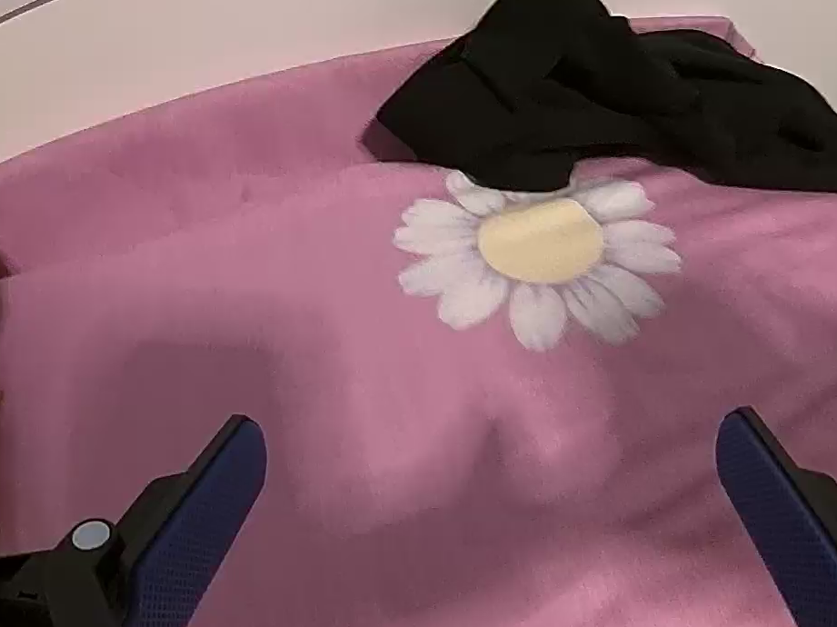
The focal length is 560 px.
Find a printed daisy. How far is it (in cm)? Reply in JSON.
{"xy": [542, 263], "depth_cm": 24.5}
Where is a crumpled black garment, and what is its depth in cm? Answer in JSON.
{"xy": [632, 108], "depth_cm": 28.4}
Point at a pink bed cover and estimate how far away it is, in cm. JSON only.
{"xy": [269, 326], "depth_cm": 21.8}
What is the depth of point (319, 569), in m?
0.147
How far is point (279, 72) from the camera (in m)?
0.274
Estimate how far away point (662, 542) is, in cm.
15.2
